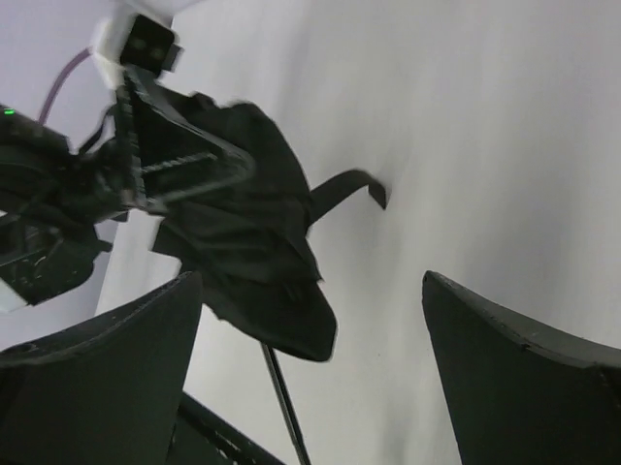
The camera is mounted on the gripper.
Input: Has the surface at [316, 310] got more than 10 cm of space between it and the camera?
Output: yes
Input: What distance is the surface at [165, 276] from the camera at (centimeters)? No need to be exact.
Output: 65 cm
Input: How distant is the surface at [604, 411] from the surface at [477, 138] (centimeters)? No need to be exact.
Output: 35 cm
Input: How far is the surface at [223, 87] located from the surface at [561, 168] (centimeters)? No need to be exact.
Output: 54 cm
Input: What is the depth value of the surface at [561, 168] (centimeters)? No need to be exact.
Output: 31 cm
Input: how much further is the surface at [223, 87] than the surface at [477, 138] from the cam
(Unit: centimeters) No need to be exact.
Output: 29 cm
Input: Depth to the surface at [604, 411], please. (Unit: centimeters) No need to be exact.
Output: 6 cm
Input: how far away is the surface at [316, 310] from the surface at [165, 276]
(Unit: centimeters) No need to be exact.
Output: 48 cm
